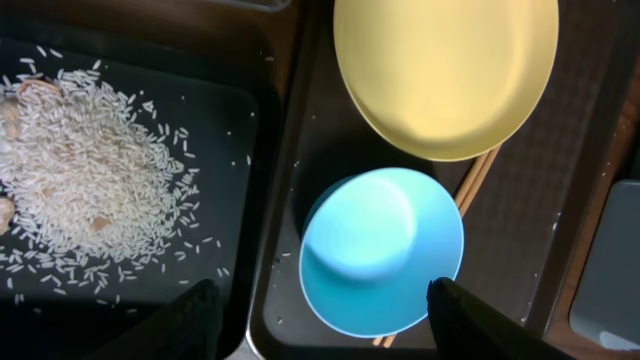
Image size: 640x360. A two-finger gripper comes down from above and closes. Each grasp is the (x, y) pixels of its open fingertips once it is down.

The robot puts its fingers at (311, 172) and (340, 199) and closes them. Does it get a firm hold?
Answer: Yes

